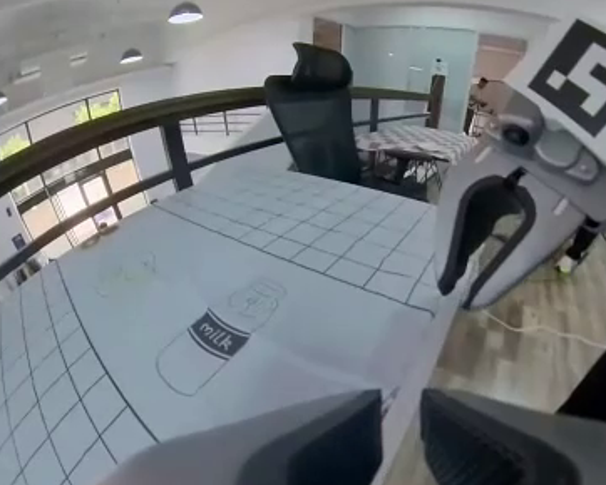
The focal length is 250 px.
In this photo, does the panel near (415, 357) lie less than 19 in from the point the shot was taken from?
yes
More than 29 in between the camera and pixel (275, 318)?
no
Checking: how far is pixel (323, 189) from my camera right now?
26.7 in
Say whether pixel (354, 188) is located less than 42 in from the camera that shot this.
yes
How far away from the viewer does pixel (415, 45) sit?
138.0 in
what is distance of pixel (277, 362) to the camera
10.5 in
